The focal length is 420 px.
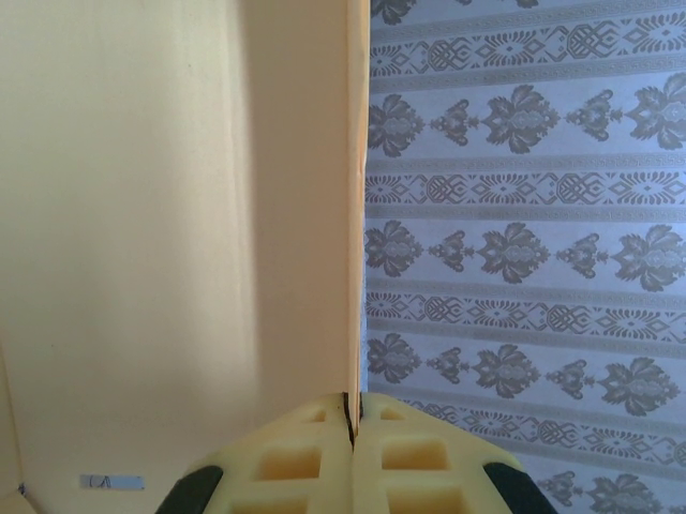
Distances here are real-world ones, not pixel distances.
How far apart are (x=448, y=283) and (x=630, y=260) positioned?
0.19m

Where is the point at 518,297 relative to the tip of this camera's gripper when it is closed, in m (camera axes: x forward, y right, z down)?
(0.375, 0.192, 0.010)

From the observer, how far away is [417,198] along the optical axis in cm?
48.2

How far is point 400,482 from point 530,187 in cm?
43.9

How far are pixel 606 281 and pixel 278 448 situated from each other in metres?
0.47

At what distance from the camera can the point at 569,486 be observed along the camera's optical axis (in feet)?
1.61

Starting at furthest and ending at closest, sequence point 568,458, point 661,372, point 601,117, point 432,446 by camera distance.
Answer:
point 568,458
point 661,372
point 601,117
point 432,446

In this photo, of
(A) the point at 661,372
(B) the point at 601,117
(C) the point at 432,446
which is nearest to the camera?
(C) the point at 432,446

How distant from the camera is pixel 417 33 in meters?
0.45

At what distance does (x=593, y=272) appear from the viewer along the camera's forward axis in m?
0.44

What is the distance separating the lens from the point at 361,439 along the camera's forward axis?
0.07 metres

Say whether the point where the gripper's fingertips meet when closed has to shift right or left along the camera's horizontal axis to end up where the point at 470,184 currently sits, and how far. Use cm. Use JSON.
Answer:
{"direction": "right", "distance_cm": 13.5}

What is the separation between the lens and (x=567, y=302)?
0.45 meters

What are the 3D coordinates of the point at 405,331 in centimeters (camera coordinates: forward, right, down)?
(51.9, 7.4, 9.3)

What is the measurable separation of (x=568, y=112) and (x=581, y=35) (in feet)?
0.24

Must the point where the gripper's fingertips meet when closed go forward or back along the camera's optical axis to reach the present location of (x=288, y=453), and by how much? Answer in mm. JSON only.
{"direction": "back", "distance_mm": 22}

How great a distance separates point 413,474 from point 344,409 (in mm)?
24

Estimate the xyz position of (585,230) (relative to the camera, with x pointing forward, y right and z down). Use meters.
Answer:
(0.434, 0.250, -0.027)

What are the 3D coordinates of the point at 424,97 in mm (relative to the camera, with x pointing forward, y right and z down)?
(458, 87, -174)

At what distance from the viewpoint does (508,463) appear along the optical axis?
0.207 feet

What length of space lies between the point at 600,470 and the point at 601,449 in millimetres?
27

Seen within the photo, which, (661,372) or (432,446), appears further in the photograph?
(661,372)

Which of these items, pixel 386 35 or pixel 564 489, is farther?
pixel 564 489

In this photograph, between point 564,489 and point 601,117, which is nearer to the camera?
point 601,117

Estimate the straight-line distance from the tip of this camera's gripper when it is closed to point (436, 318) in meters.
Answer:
0.43

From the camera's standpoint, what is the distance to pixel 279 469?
72mm

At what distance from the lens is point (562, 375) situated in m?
0.47
